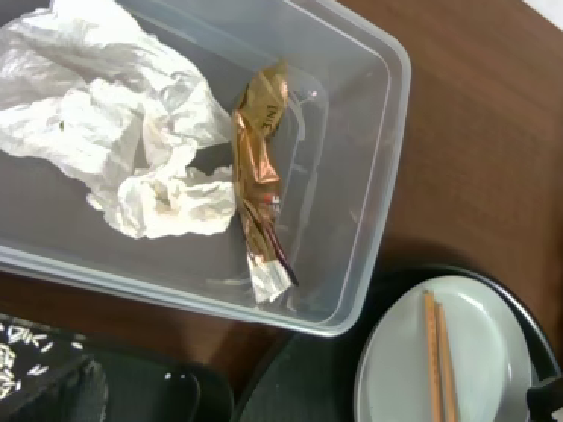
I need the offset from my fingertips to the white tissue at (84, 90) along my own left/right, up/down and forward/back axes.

left: 14.2 cm, then up: 1.3 cm, then forward: 19.2 cm

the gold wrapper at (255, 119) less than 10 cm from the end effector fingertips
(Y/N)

N

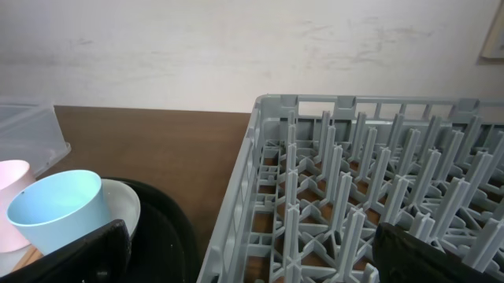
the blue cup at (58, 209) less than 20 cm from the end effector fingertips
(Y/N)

N

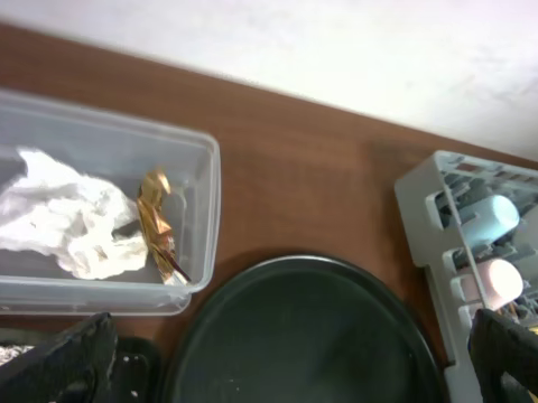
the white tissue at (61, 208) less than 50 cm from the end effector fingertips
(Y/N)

Y

